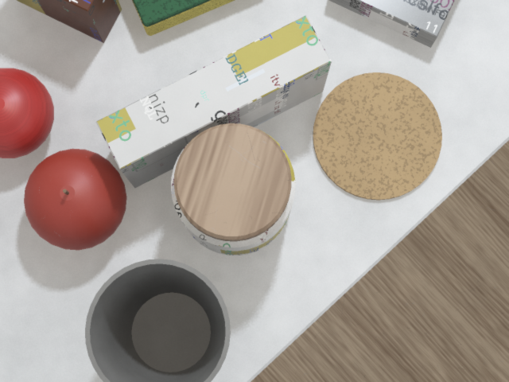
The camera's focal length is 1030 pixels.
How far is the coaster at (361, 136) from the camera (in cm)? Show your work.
Physical span: about 9.4 cm
Endpoints: (312, 136), (441, 136)
Span in the image = 441 - 312 = 129 px
Distance = focal length * physical span / span in the image = 1030 * 9.4 / 129 = 75.1 cm
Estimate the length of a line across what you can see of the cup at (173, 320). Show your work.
Physical span: about 8.8 cm
Endpoints: (86, 320), (229, 320)
Span in the image = 229 - 86 = 143 px
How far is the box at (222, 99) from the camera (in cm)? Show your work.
Physical span: about 15.5 cm
Endpoints: (113, 155), (324, 48)
Span in the image = sqrt((324 - 113)^2 + (155 - 48)^2) = 237 px
Distance = focal length * physical span / span in the image = 1030 * 15.5 / 237 = 67.4 cm
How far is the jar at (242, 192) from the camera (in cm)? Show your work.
Physical span: about 8.1 cm
Endpoints: (173, 169), (290, 208)
Span in the image = sqrt((290 - 173)^2 + (208 - 169)^2) = 123 px
Distance = focal length * physical span / span in the image = 1030 * 8.1 / 123 = 67.8 cm
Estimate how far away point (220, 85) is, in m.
0.68
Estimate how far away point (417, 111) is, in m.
0.76
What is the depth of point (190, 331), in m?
0.74
